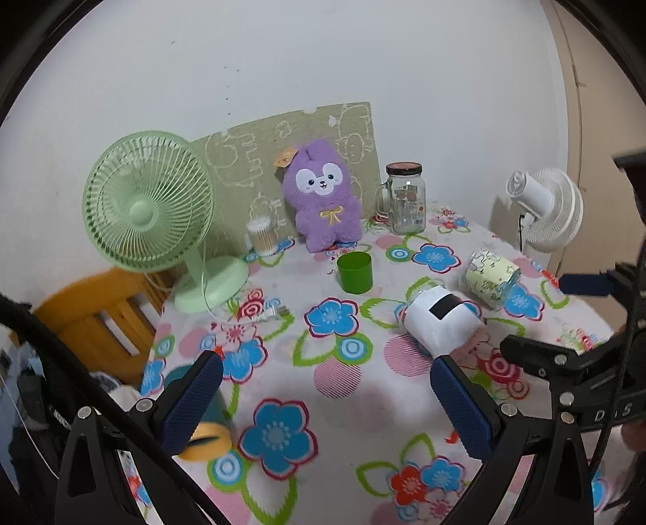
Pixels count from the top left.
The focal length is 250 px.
By the rule that equal-sized things look smaller with distance, which of two equal-sized objects at these positions would seem smallest, the purple plush toy or the green desk fan? Answer: the purple plush toy
If we want the green desk fan and the purple plush toy less likely to touch, which way should the purple plush toy be nudged sideways in the picture, left or right? Answer: right
Nudge the green desk fan a little leftward in the picture: are the purple plush toy and the green desk fan then closer together or further apart? Answer: further apart
Moving at the same steady speed straight from the camera, which could the gripper reach last, the green desk fan or the purple plush toy? Answer: the purple plush toy
